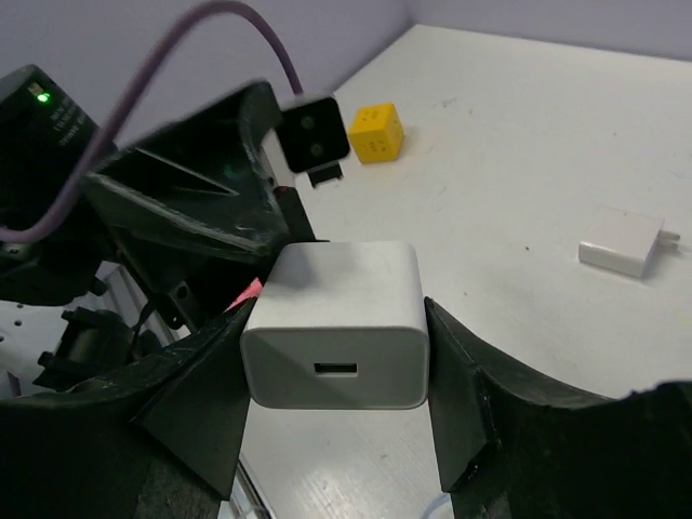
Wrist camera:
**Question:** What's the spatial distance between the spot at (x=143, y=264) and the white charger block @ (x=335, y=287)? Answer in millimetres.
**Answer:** Somewhere around 93 mm.

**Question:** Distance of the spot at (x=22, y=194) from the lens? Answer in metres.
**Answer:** It's roughly 0.209 m from the lens.

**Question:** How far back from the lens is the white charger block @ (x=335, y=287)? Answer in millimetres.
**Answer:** Roughly 132 mm from the viewpoint.

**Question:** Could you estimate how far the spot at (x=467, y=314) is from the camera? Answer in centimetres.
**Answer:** Roughly 43.3 cm.

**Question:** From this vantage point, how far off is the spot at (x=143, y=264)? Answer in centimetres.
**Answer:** It's 17.6 cm away.

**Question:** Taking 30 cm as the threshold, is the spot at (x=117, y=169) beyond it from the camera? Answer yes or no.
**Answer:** no

